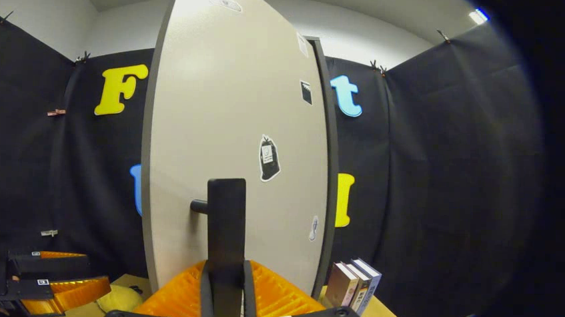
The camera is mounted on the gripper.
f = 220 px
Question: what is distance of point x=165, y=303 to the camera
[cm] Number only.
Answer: 7.0

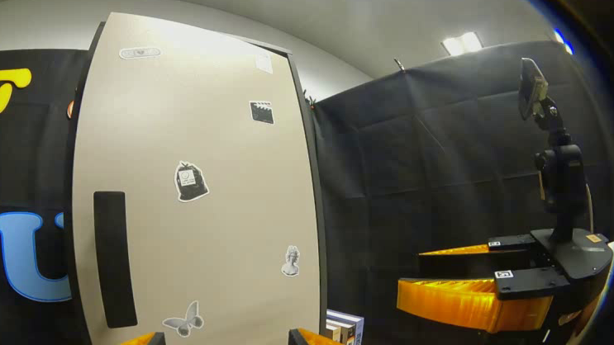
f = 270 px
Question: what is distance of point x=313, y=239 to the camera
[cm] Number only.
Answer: 40.5

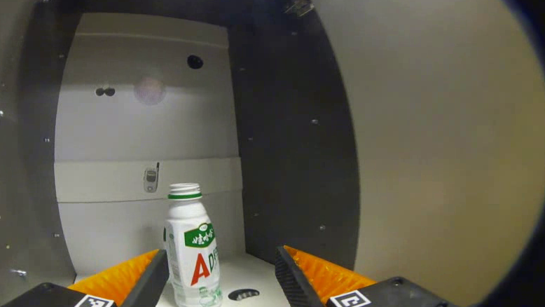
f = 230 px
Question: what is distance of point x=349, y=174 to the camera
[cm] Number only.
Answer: 25.9

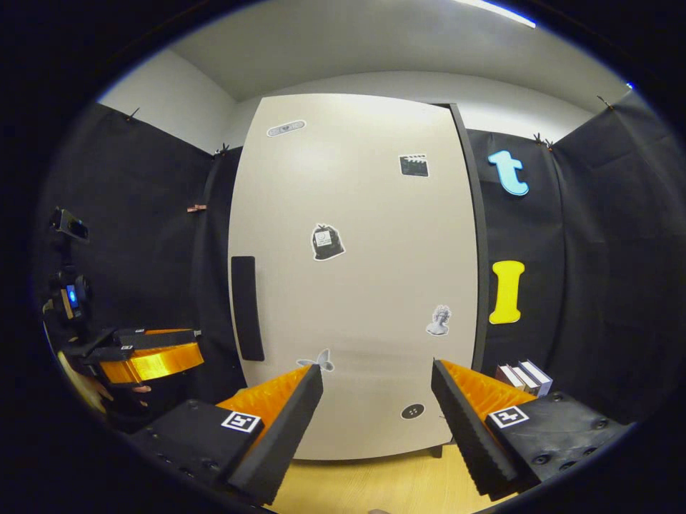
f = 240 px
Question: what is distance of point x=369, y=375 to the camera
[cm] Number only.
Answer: 32.1

